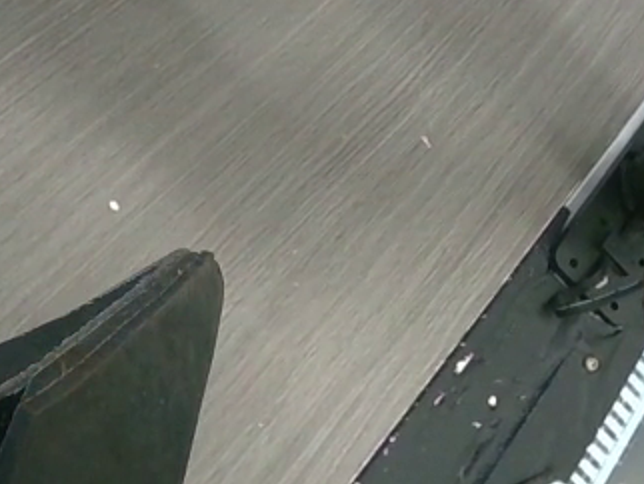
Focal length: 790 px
the spot at 471,289 compared to the spot at 643,9, nearer	the spot at 471,289
the spot at 403,339 z distance from camera	18 inches
depth at the spot at 337,61	19 inches
the spot at 293,43 distance from lens	19 inches
camera depth of the spot at 487,283	19 inches
camera-to-spot at 271,249 distance	17 inches
line length the spot at 271,249 to the spot at 487,283	5 inches
